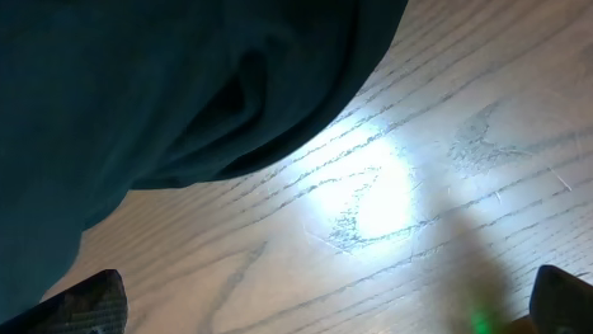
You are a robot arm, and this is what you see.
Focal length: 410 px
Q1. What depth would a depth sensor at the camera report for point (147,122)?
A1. 22.3 cm.

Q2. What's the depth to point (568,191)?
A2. 23.5 cm.

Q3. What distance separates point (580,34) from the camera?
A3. 18.9 cm.

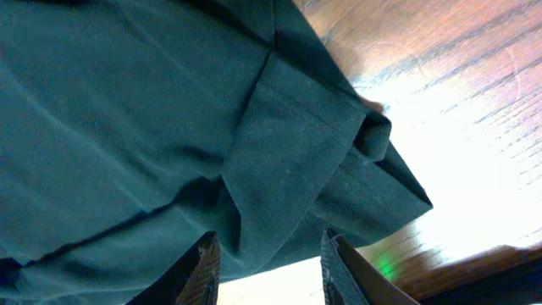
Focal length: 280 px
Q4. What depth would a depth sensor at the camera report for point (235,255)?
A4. 21.8 cm.

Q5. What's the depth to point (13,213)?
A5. 27.5 cm.

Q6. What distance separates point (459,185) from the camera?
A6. 17.5 cm.

